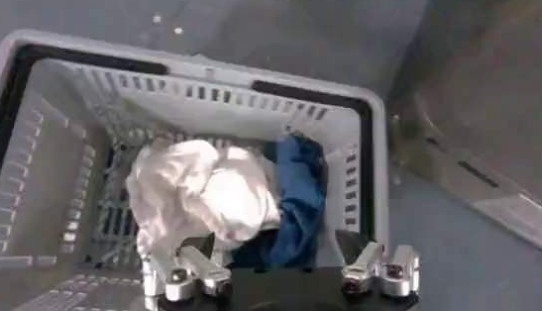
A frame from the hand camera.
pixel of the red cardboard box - no red cardboard box in this image
blue cloth (x, y) - (298,191)
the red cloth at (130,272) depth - not found
the grey laundry basket at (194,77) z distance from camera - 38.6 centimetres
sensor-to-white cloth distance - 42.1 centimetres
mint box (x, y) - no mint box visible
